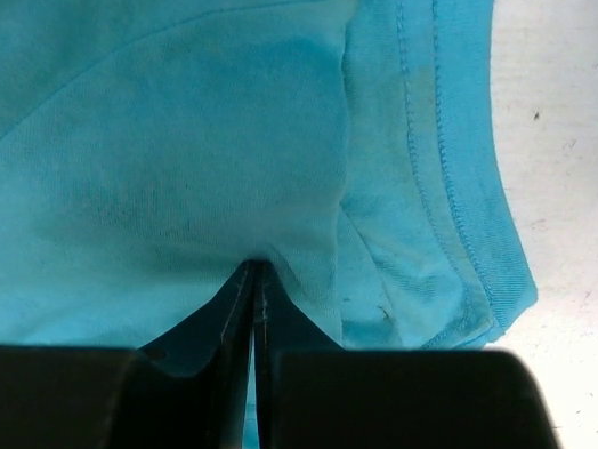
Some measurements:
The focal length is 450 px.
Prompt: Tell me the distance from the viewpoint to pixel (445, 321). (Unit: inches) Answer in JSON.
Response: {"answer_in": 6.9}

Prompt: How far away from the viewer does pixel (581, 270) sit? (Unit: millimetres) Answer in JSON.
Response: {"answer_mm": 168}

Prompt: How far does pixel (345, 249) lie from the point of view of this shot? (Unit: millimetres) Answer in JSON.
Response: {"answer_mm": 150}

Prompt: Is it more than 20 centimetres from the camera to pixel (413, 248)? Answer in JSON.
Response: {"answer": false}

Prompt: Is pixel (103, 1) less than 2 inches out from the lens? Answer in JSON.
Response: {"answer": false}

